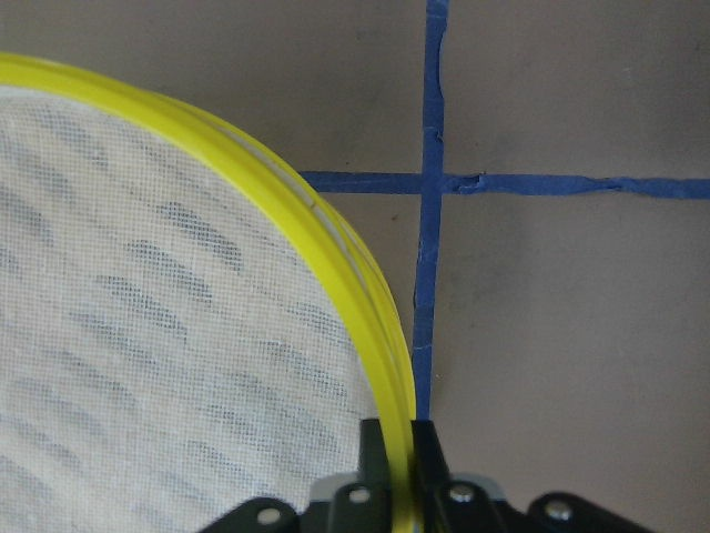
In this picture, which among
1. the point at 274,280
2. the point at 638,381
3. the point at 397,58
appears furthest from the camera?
the point at 638,381

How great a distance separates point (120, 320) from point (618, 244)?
0.227 m

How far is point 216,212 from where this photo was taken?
0.471 feet

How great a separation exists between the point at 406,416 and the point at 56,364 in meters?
0.113

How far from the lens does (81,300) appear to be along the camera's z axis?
6.24 inches

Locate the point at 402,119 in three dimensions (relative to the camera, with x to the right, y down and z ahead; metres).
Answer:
(0.021, -0.070, 0.246)

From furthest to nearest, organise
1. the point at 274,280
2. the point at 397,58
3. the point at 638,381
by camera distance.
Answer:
the point at 638,381
the point at 397,58
the point at 274,280

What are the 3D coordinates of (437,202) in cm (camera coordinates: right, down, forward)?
(3.9, -3.1, 25.3)

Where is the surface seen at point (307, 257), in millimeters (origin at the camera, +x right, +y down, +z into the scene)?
(-12, -2, 122)

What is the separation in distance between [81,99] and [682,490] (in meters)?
0.335

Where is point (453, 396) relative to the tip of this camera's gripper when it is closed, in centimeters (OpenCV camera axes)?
(3.9, 1.1, 11.2)

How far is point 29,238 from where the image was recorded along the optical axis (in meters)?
0.153

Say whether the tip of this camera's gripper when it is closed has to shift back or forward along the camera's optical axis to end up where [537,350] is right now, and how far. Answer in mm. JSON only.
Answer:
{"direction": "forward", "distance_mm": 108}

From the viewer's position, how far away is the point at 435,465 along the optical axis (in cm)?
12.9

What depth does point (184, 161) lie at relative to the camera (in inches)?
5.48

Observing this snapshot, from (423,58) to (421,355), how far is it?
0.480ft

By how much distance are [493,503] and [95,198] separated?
131 mm

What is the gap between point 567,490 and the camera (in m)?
0.283

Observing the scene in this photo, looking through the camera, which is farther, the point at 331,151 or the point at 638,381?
the point at 638,381

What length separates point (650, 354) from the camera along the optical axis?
0.880 feet

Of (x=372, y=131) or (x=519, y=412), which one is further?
(x=519, y=412)

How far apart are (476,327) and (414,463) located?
14.1cm

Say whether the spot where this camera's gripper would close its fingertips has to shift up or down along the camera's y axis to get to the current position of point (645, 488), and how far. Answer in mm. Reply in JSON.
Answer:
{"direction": "down", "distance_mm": 64}

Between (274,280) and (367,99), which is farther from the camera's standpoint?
(367,99)

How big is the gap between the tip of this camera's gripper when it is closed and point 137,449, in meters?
0.084

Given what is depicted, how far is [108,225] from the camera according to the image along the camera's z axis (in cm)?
15.0

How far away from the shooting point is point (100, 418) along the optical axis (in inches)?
6.59
